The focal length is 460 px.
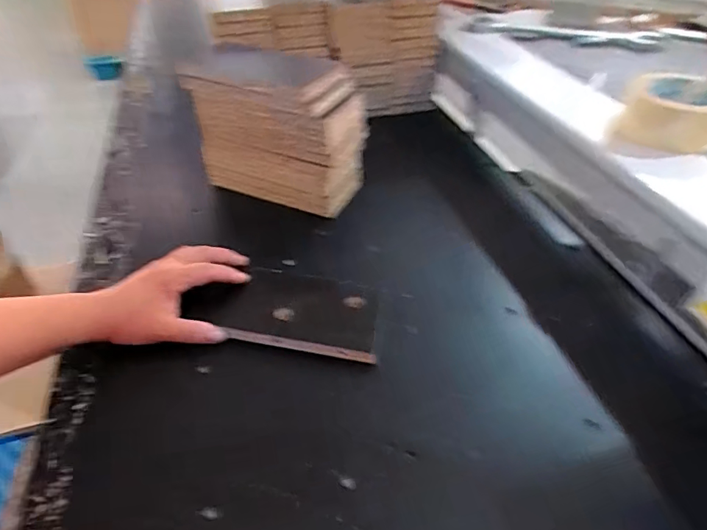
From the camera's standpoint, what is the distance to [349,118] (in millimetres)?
569

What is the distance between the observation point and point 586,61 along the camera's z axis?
860 mm

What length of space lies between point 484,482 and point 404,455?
6.2cm

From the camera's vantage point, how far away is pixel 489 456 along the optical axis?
0.385m

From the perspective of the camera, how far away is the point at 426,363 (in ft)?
1.490

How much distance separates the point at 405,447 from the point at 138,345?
267 millimetres

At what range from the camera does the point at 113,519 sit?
330 millimetres

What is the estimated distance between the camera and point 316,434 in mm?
385

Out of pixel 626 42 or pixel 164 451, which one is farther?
pixel 626 42

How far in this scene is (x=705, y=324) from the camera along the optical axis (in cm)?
44.2

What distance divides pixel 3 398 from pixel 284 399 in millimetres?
523

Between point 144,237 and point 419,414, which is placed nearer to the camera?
point 419,414

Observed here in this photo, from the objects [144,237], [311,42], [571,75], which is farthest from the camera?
[571,75]

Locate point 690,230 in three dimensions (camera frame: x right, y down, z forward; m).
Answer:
(0.279, -0.029, 0.415)

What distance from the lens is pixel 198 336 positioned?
17.48 inches

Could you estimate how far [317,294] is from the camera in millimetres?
488

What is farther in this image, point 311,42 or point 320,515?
point 311,42

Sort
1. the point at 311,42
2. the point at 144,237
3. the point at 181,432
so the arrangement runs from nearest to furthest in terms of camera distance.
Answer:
the point at 181,432 < the point at 144,237 < the point at 311,42

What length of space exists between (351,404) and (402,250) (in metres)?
0.214

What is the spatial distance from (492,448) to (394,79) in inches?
26.17

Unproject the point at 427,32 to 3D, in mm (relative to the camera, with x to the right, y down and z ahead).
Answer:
(126, -403, 819)

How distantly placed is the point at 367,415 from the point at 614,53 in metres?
0.798

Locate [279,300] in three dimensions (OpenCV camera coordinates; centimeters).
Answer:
(-7.9, 3.8, 48.3)
